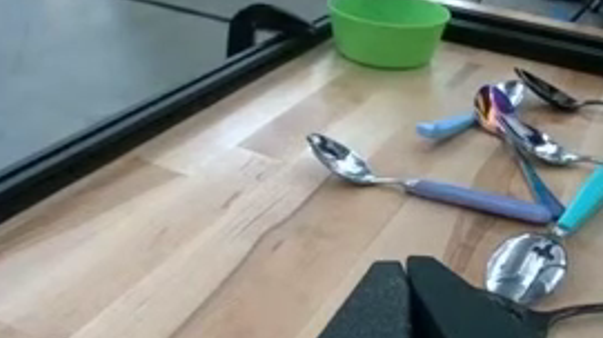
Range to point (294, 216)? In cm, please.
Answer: about 43.7 centimeters
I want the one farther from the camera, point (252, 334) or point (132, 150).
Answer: point (132, 150)
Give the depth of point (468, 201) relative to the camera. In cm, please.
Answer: about 46.1 centimeters
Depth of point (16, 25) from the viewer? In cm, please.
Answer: about 318.3 centimeters
